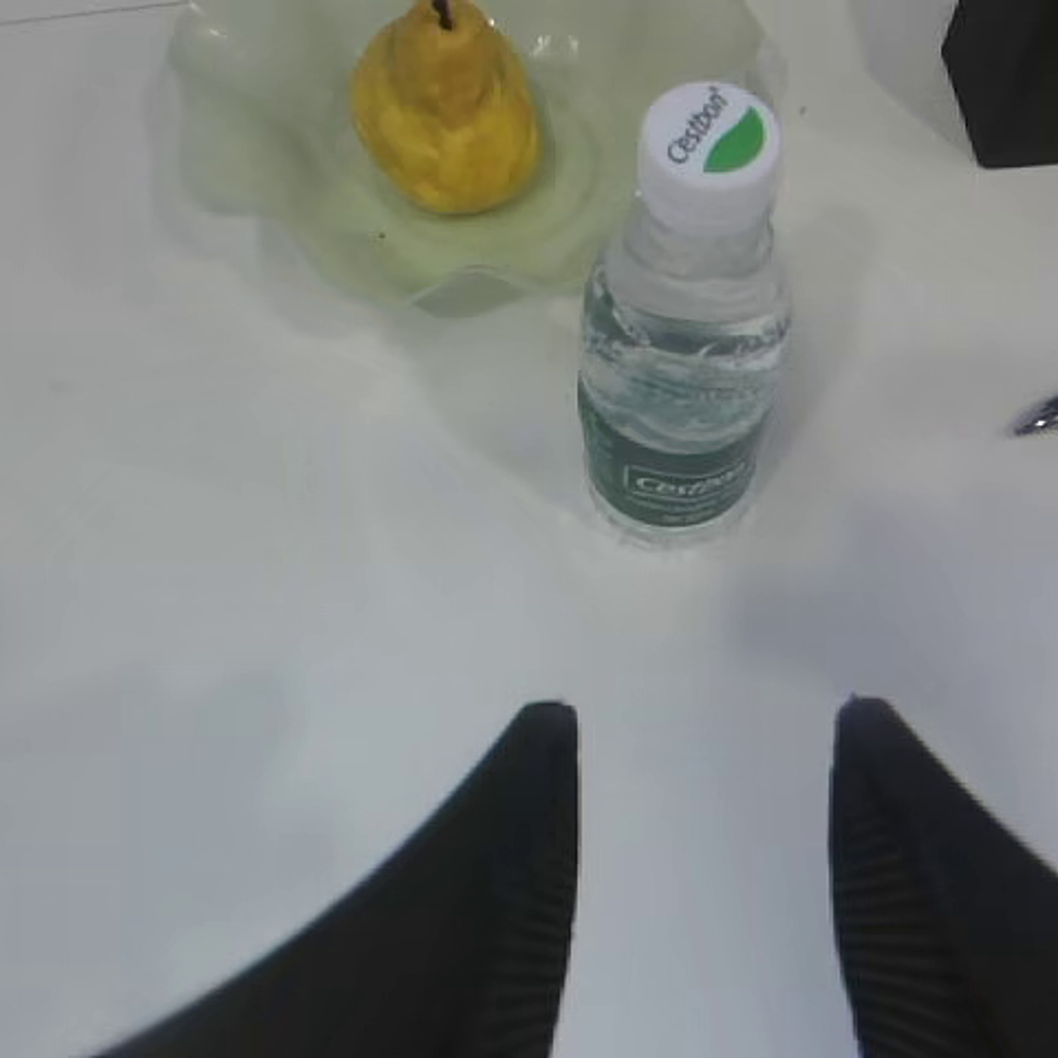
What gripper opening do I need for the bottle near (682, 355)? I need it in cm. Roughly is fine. 5cm
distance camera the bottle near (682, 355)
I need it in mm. 277mm
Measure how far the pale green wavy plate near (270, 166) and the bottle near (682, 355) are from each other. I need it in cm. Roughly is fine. 22cm
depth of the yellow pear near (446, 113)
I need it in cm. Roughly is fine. 39cm
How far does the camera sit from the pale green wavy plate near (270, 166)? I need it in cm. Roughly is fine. 41cm
